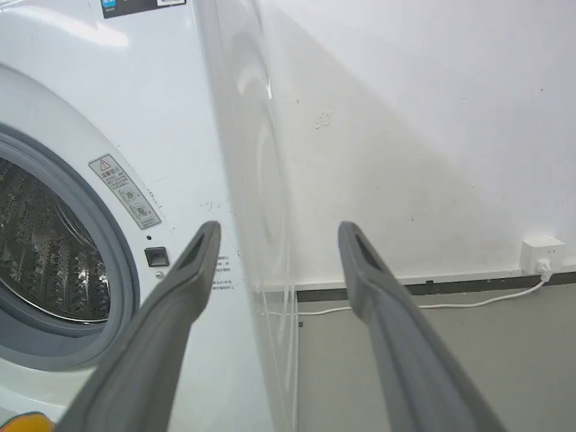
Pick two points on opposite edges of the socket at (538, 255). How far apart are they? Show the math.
Real size ≈ 13.0 cm
Opposite edges: (520, 256), (566, 254)
Apparent size = sqrt((566 - 520)^2 + (256 - 254)^2) = 46 px
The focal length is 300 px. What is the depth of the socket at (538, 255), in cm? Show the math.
Depth = focal length * real size / apparent size = 300 * 13.0 / 46 = 84.8 cm
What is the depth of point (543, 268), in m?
0.818
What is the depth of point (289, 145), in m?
0.759
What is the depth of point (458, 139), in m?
0.710
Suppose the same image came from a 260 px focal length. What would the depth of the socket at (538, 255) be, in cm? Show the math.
Depth = focal length * real size / apparent size = 260 * 13.0 / 46 = 73.5 cm
